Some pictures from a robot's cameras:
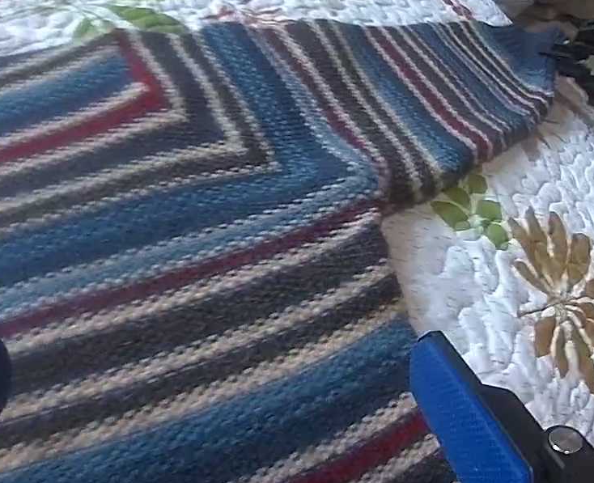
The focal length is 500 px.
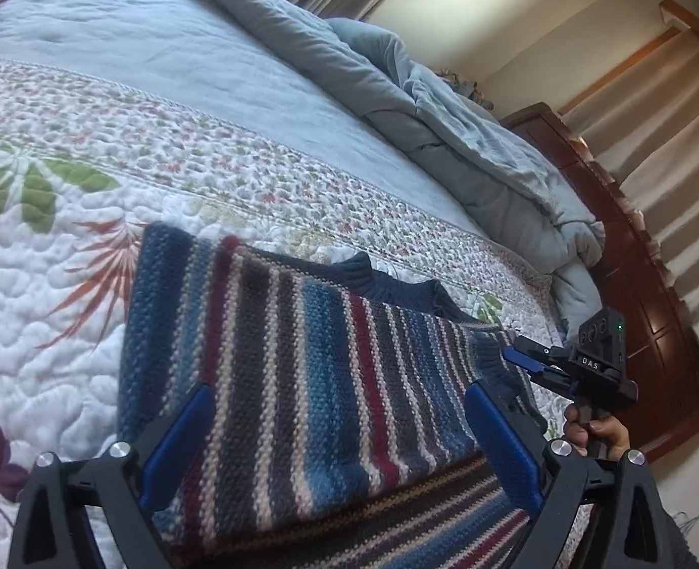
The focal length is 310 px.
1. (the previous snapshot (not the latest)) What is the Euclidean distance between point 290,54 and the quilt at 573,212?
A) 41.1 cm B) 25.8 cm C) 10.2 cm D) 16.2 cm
B
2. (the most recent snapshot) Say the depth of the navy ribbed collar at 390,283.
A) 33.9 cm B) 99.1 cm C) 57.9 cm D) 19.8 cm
A
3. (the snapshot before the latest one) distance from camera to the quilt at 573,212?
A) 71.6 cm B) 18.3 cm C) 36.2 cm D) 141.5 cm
C
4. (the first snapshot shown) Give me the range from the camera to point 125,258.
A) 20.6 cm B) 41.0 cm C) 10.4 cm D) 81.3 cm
A
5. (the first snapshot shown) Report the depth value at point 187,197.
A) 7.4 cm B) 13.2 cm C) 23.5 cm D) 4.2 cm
C
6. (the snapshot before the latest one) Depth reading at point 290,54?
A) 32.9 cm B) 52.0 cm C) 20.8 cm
A
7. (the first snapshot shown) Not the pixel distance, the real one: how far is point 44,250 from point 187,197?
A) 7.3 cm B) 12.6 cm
A
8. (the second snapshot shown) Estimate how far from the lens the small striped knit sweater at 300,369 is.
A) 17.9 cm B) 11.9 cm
A
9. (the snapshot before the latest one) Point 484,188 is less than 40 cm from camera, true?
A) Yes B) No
A
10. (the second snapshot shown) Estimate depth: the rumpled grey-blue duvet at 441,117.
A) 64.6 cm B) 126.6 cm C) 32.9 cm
A
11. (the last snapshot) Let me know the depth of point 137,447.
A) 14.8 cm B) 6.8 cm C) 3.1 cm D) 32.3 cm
B
